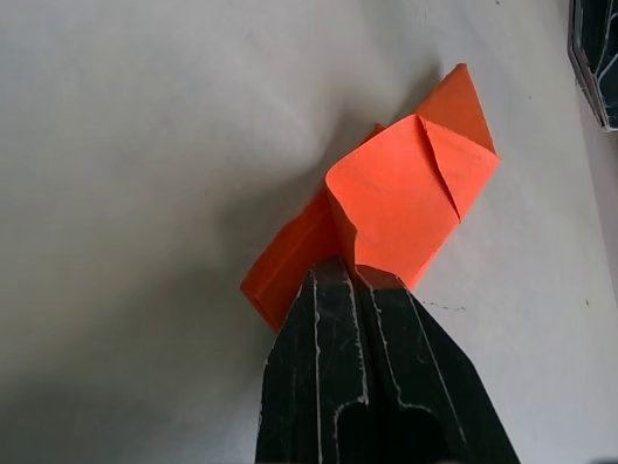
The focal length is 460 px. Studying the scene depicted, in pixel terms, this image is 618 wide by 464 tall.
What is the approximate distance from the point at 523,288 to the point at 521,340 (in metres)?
0.022

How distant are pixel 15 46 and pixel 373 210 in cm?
8.2

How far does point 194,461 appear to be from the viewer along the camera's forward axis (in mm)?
81

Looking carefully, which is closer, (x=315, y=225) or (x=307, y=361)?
(x=307, y=361)

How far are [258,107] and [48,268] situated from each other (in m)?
0.058

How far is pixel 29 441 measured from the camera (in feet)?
0.217

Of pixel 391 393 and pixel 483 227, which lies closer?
pixel 391 393

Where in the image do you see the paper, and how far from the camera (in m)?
(410, 190), 0.127 m

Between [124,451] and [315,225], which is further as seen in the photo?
[315,225]

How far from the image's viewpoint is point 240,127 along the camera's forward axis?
0.337 feet

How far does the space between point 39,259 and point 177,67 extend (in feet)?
0.154

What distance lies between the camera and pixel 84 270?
7.5 cm

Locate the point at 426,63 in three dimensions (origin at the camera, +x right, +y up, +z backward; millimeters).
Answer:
(46, 65, -174)

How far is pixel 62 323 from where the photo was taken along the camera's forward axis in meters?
0.071

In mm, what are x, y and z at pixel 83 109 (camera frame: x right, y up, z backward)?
(-39, 21, -79)

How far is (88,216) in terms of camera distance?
76 mm

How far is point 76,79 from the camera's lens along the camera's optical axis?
0.079 m

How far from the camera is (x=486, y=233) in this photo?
16.9cm
